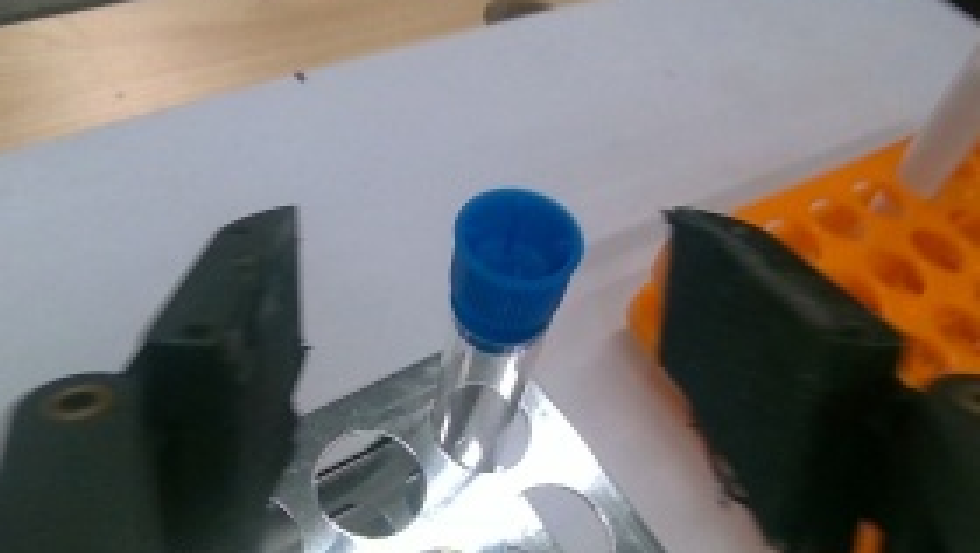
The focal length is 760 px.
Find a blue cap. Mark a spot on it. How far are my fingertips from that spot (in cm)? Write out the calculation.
Where the fingertips would meet: at (472, 269), depth: about 11.2 cm
Blue cap: at (516, 253), depth: about 9.9 cm
Ahead = object depth - fingertip depth = 9.9 - 11.2 = -1.3 cm
Right of the fingertips: about 0.5 cm
Down from the fingertips: about -0.2 cm
Straight-line distance = sqrt(ahead^2 + right^2 + down^2) = sqrt((-1.3)^2 + 0.5^2 + (-0.2)^2) = 1.4 cm
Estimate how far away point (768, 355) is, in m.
0.079
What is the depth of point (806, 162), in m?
0.331
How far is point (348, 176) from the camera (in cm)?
27.8
